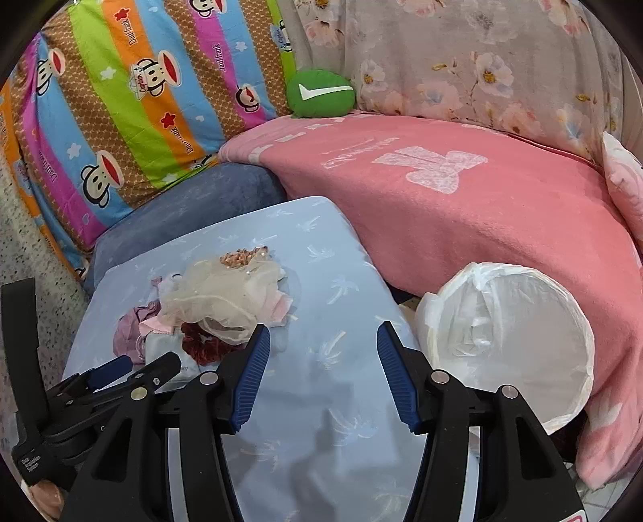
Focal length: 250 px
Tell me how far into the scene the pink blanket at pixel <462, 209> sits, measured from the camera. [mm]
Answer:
358
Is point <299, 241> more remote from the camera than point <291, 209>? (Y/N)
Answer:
N
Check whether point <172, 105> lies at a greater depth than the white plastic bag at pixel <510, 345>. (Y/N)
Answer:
Y
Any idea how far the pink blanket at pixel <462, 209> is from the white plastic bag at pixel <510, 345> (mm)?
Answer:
259
